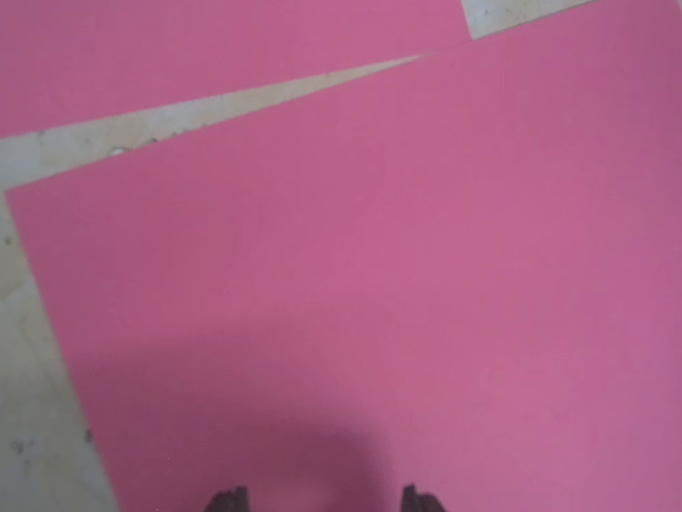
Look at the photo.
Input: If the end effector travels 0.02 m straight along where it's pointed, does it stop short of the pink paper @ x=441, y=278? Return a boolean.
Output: True
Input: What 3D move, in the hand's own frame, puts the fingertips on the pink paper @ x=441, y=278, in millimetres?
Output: right: 32, up: 30, forward: 32
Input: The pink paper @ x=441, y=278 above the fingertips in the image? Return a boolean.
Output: True
